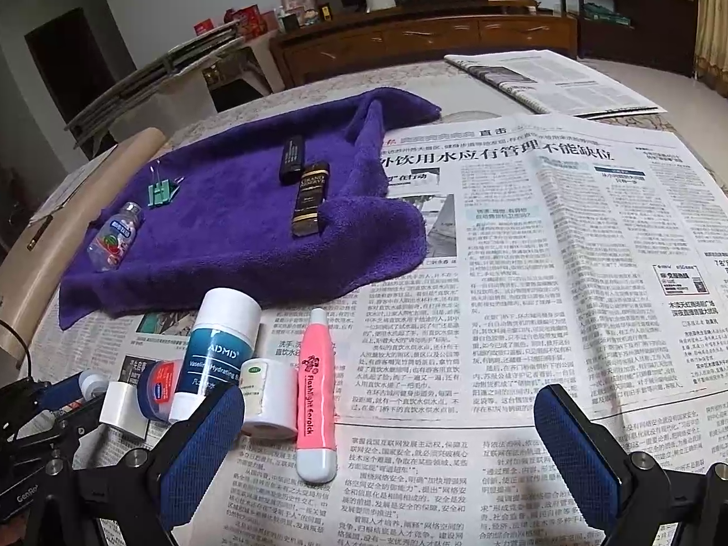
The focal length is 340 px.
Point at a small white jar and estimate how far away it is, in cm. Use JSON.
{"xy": [270, 398], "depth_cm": 13.6}
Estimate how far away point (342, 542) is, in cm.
11.3
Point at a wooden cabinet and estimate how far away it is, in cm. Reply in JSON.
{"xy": [426, 42], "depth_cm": 158.7}
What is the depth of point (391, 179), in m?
0.254
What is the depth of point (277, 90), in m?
1.798
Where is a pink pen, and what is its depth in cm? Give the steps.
Pixel: (315, 398)
Endpoints: (297, 396), (334, 396)
Size in the image = 334 - 297 = 37 px
Physical size ≈ 1.7 cm
Distance from the camera = focal length * physical size / size in the image = 340 * 1.7 / 37 = 15.6 cm
